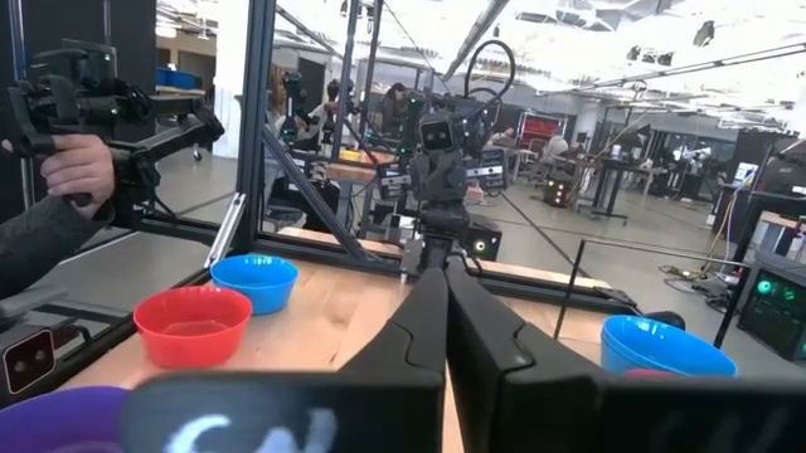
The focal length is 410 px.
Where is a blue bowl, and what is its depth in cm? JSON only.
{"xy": [253, 274], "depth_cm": 60.8}
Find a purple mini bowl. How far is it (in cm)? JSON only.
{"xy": [59, 422], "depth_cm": 30.2}
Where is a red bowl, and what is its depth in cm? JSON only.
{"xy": [192, 318], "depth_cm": 49.4}
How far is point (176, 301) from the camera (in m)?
0.486
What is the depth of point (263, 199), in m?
0.753
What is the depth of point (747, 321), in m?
2.601
